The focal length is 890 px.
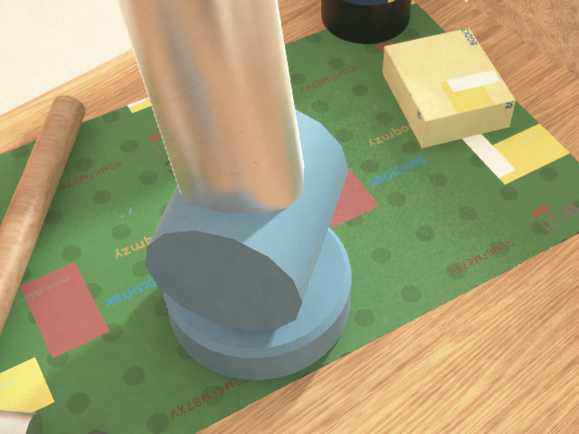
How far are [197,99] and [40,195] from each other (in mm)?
258

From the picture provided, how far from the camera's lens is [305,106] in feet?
2.280

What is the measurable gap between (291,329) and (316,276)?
41 millimetres

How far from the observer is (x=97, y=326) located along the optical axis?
1.892 ft

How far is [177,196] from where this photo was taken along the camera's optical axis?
1.596 feet

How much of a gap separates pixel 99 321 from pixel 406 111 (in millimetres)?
275

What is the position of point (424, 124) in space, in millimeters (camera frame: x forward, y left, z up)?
(643, -98, 67)

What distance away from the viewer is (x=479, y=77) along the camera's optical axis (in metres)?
0.666

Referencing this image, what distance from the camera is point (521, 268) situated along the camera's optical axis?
59.4 centimetres

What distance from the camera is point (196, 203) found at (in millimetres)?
463

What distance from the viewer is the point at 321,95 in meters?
0.702

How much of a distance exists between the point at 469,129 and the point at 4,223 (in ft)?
1.104

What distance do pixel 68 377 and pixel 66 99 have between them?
0.222 m

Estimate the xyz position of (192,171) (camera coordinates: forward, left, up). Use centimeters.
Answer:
(44.0, 4.8, 2.2)

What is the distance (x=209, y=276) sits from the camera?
48.3 cm

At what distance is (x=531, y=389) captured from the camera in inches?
21.22

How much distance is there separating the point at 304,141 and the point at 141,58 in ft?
0.418

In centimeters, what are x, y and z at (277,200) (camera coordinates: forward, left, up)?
(46.2, 0.6, 0.9)
